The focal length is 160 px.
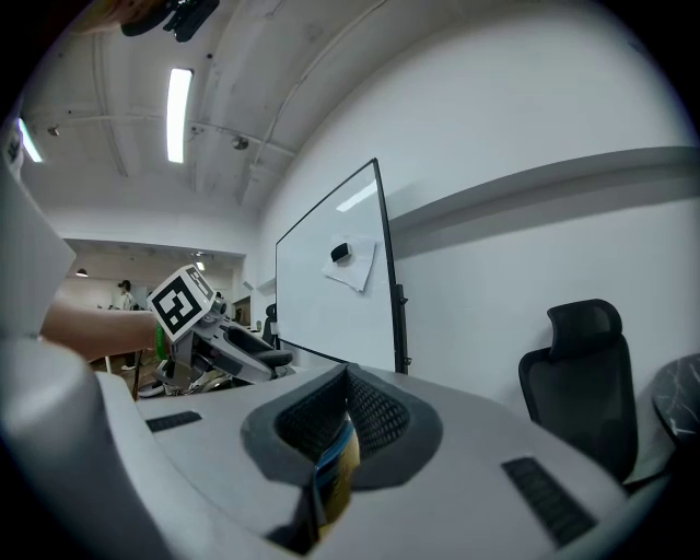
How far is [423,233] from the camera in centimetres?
76.6

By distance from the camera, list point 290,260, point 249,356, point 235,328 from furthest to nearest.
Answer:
1. point 290,260
2. point 235,328
3. point 249,356

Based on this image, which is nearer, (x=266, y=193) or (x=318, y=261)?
(x=318, y=261)

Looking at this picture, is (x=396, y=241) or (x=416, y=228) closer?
(x=416, y=228)

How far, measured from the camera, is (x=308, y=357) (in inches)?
59.10

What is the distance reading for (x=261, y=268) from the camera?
7.964 ft

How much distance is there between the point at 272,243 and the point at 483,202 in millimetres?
2228

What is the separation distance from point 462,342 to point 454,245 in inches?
16.91

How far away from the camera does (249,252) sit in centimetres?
269.1

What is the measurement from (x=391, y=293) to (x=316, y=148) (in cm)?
171.3

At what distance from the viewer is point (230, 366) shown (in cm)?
16.5

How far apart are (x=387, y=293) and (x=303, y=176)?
1.641 m

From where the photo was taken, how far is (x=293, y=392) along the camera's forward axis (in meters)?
0.070

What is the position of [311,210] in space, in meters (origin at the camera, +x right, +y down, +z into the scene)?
(-0.249, -0.466, 0.998)

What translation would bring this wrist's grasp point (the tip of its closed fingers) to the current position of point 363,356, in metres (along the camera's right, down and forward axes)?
(0.063, 0.241, 0.523)

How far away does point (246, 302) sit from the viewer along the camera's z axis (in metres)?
3.530

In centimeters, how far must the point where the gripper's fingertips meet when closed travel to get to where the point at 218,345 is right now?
16.5

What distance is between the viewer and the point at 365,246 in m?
0.641

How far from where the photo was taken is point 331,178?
114.5 cm

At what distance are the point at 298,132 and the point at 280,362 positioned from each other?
230.3 centimetres

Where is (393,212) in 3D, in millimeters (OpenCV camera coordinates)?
(205, -331, 731)

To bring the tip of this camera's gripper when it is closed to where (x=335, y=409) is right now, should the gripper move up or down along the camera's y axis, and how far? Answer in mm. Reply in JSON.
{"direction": "down", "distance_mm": 21}

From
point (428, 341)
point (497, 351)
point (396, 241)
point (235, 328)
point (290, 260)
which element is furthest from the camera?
point (290, 260)

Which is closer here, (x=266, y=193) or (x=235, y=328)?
(x=235, y=328)

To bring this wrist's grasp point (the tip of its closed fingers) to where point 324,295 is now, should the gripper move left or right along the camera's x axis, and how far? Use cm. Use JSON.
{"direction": "left", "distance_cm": 12.4}

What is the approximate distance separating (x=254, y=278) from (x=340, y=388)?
3115mm

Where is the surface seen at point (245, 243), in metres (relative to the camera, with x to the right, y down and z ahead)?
(-1.882, -0.716, 2.654)
